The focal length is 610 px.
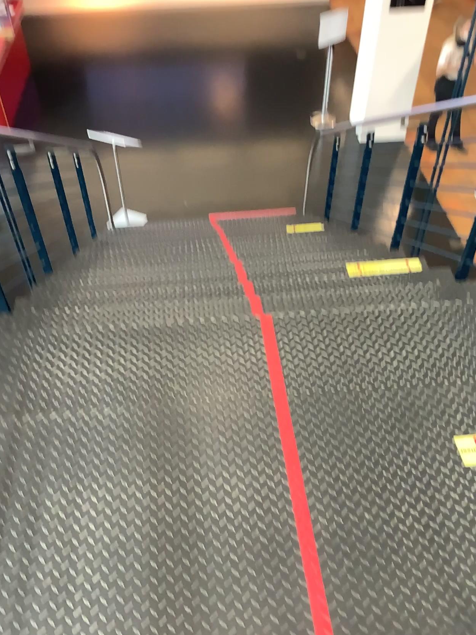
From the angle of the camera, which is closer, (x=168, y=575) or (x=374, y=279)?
(x=168, y=575)

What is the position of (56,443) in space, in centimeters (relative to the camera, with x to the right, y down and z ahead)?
(-59, 41, 197)

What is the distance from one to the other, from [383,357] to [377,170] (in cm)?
271

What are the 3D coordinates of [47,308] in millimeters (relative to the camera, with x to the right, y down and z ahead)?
(-855, -40, 2722)

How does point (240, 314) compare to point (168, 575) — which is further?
point (240, 314)

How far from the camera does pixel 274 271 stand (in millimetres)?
3277

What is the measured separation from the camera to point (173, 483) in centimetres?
186

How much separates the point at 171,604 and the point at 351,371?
0.99 meters

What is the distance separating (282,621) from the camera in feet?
5.21

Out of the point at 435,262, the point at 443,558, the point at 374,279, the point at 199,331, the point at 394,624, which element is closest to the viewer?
the point at 394,624

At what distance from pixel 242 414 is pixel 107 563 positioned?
2.07ft

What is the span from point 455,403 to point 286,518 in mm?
720

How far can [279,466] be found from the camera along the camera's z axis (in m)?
1.90

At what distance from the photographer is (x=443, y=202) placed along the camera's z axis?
3.19 meters

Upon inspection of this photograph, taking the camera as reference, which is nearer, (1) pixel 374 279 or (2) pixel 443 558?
(2) pixel 443 558

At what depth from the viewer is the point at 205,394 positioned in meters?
2.10

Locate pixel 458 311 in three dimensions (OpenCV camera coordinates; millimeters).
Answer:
(868, -24, 2427)

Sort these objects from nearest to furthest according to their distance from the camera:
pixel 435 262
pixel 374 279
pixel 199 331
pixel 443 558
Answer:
pixel 443 558 → pixel 199 331 → pixel 374 279 → pixel 435 262

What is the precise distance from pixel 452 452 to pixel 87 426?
1.18m

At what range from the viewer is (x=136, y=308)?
269 cm

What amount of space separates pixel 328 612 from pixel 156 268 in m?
2.39

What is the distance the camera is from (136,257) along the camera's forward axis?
13.2 feet

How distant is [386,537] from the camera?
174 cm
